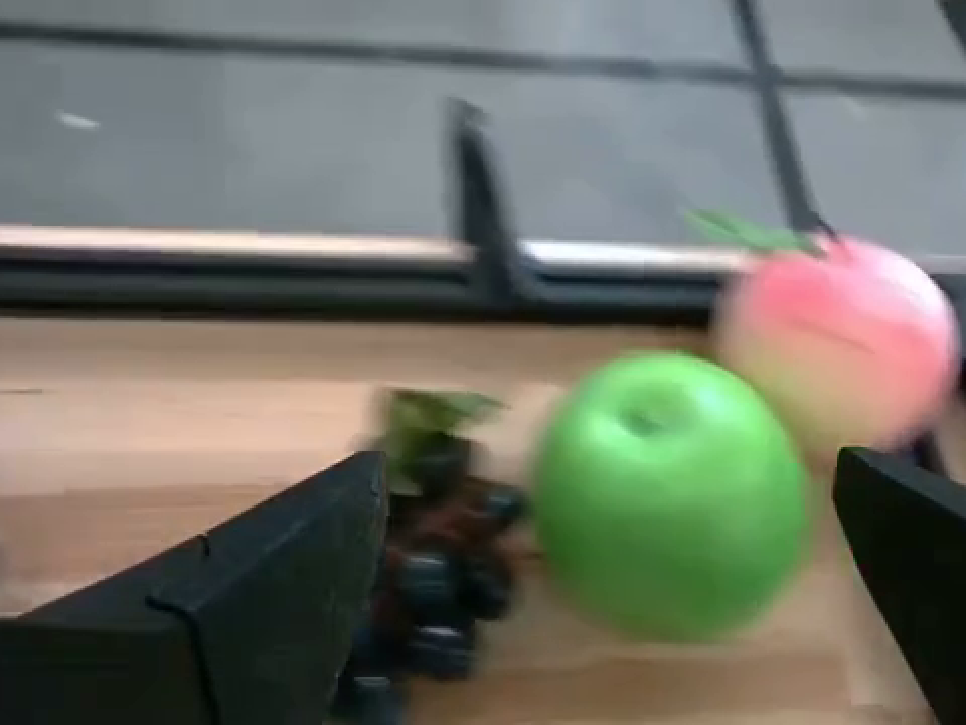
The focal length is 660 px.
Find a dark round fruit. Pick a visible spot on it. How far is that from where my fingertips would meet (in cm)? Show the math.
Where the fingertips would meet: at (623, 472), depth ~ 10.9 cm
Dark round fruit: at (488, 583), depth ~ 18.5 cm
Ahead = object depth - fingertip depth = 18.5 - 10.9 = 7.6 cm
Right of the fingertips ~ -3.1 cm
Down from the fingertips ~ 4.5 cm
Distance = sqrt(ahead**2 + right**2 + down**2) = sqrt(7.6**2 + (-3.1)**2 + 4.5**2) = 9.4 cm
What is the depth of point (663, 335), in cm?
26.3
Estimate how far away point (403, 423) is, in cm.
19.3
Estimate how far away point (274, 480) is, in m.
0.219
